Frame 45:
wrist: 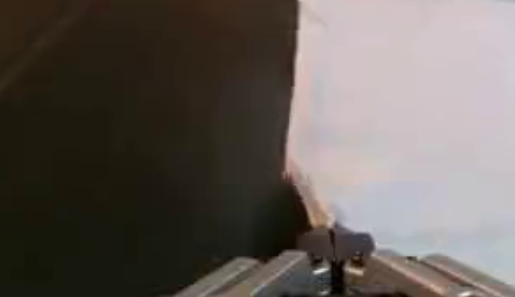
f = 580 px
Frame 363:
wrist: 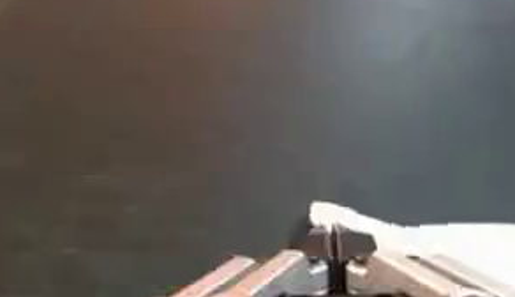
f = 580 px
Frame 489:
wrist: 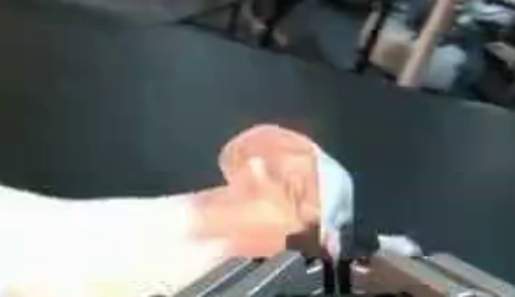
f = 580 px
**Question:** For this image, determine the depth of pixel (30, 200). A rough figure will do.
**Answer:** 340 millimetres

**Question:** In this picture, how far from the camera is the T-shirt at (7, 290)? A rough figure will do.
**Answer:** 284 millimetres

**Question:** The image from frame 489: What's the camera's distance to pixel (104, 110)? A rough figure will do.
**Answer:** 462 millimetres

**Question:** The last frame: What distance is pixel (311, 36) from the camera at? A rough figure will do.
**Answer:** 3383 millimetres

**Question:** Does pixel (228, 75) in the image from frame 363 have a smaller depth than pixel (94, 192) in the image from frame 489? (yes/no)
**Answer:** Yes

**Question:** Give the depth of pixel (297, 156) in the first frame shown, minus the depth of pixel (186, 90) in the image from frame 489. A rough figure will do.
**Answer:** -172 millimetres

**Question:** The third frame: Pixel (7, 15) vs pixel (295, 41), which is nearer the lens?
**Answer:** Pixel (7, 15)

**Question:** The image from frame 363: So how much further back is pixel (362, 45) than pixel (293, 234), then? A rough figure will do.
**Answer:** 117 millimetres

